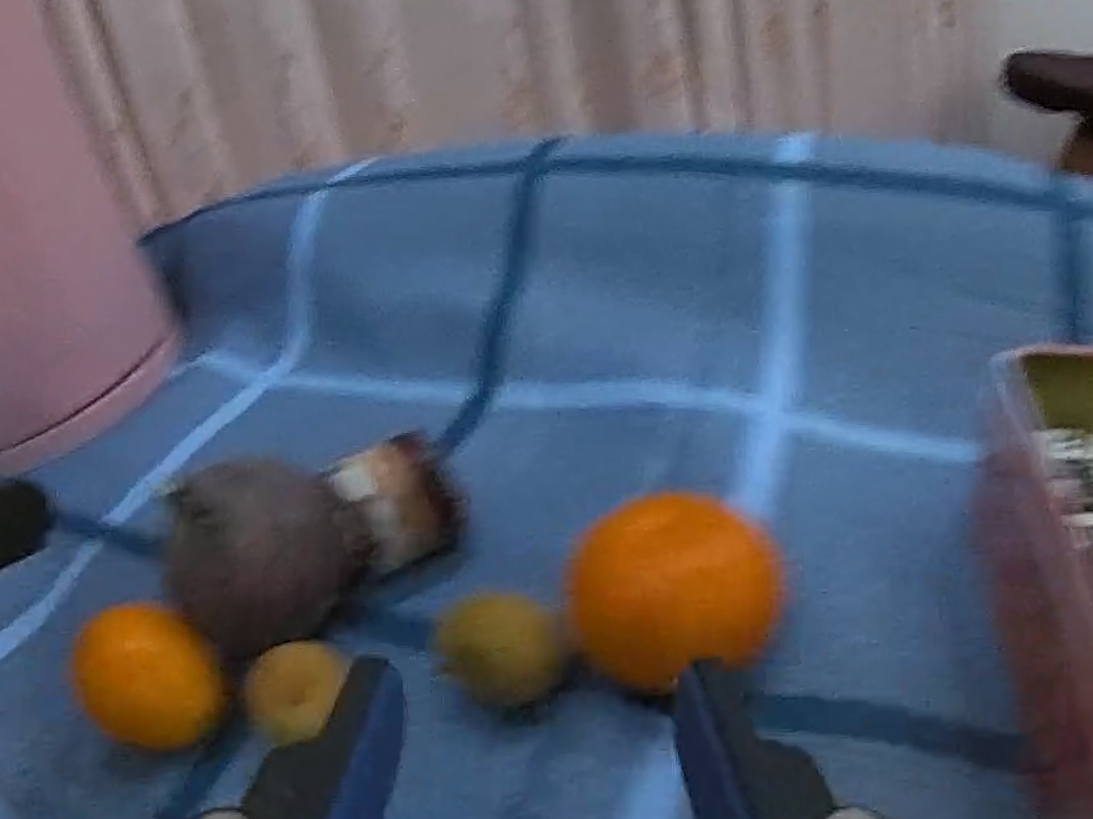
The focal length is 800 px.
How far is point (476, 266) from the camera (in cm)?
30.9
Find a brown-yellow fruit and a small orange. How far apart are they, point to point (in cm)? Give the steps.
Brown-yellow fruit: at (501, 643), depth ≈ 16.9 cm
Small orange: at (674, 578), depth ≈ 16.1 cm
Difference across the image ≈ 3.9 cm
Depth difference = 16.9 - 16.1 = 0.8 cm
Total distance = √(difference across the image² + depth difference²) = √(3.9² + 0.8²) = 4.0 cm
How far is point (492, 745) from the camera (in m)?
0.173
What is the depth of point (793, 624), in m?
0.182
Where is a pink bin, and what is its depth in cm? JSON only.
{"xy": [16, 295], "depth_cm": 28.1}
